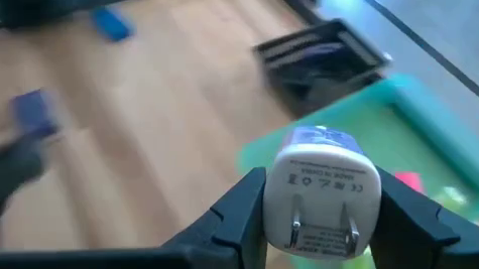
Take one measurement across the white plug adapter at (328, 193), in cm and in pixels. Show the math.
Real size ≈ 2.9 cm
Edge pixels: (265, 186), (381, 199)
Size in the image = √((381 - 265)² + (199 - 186)²) = 117 px
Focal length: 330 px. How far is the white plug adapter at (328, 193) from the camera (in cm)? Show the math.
Depth = focal length × real size / size in the image = 330 × 2.9 / 117 = 8.2 cm
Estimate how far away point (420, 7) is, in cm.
217.5
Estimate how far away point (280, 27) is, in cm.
53.7
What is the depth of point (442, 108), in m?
0.40
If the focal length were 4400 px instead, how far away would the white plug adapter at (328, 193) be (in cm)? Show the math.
Depth = focal length × real size / size in the image = 4400 × 2.9 / 117 = 109.1 cm
